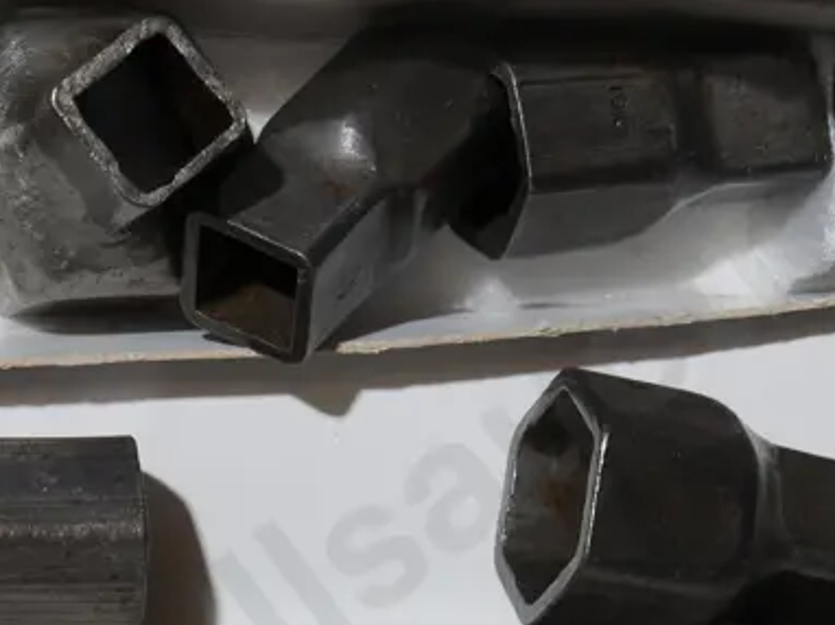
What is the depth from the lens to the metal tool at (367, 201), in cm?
55.4
